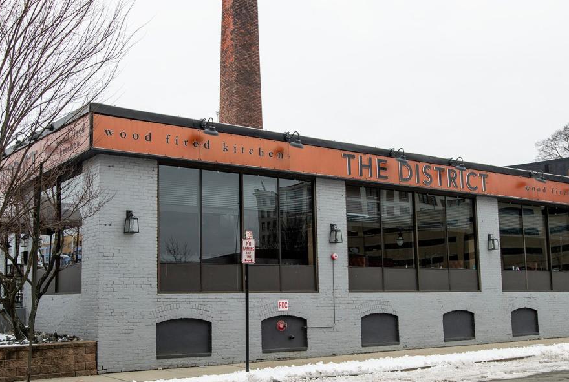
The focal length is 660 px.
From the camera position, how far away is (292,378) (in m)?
13.7

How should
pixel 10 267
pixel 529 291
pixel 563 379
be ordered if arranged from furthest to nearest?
pixel 529 291 → pixel 10 267 → pixel 563 379

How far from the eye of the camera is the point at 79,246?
16.5 metres

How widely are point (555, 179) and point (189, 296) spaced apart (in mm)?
15938

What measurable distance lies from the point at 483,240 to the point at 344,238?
6.20m

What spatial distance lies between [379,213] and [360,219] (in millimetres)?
835

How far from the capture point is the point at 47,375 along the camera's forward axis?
44.7 ft

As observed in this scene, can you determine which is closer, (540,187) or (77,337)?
(77,337)

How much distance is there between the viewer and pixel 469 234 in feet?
74.4

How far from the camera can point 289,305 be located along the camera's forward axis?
1793cm

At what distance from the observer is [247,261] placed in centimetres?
1405

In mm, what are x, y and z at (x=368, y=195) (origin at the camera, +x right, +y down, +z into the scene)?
(2574, 141, 20327)

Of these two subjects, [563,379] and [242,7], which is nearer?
[563,379]

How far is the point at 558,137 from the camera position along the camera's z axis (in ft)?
223

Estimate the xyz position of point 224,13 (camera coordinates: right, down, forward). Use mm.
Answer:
(-2261, -6730, 25349)

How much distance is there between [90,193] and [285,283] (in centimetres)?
594

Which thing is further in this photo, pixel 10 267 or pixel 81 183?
pixel 10 267

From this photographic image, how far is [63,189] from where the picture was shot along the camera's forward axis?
16864 millimetres

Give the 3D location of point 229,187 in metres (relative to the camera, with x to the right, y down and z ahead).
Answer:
(-1.44, -0.10, 17.50)

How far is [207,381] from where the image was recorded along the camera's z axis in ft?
41.7

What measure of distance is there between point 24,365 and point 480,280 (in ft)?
49.0

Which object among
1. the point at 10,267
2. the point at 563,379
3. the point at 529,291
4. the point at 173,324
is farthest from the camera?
the point at 529,291

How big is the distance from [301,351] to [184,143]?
6400 mm
